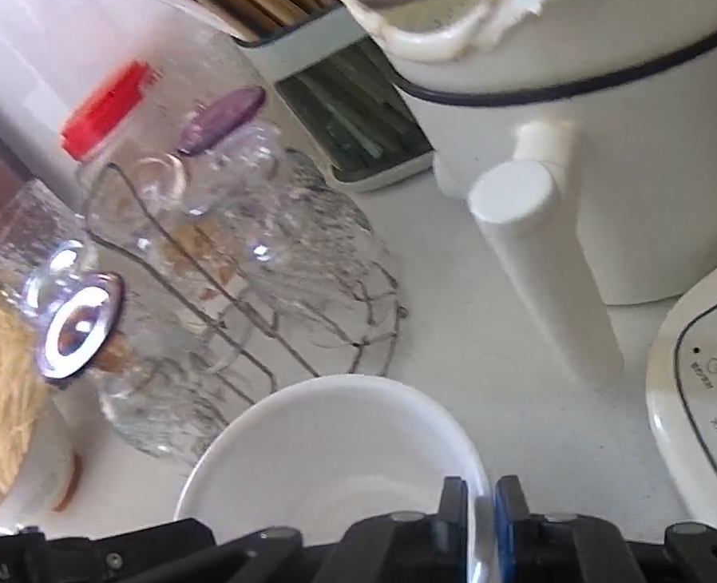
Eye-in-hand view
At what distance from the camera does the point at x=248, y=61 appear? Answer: Looks like 36 cm.
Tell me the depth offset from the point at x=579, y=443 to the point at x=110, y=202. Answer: The point at x=110, y=202 is 8 cm farther back.
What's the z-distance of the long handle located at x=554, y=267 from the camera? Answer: It's about 16 cm away.
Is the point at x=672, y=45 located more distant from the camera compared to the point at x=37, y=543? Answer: Yep
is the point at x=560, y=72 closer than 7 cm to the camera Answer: Nope
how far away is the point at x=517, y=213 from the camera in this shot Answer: It's roughly 14 cm from the lens.
